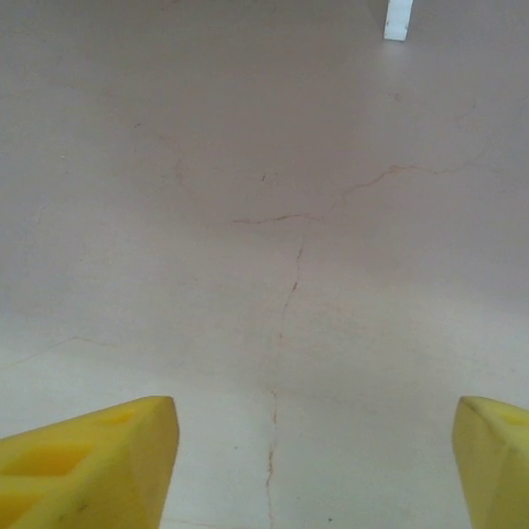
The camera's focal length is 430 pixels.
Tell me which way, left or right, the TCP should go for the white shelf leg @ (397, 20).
Right.
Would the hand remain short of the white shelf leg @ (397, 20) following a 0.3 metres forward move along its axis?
No.
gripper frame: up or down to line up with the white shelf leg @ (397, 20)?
Up.
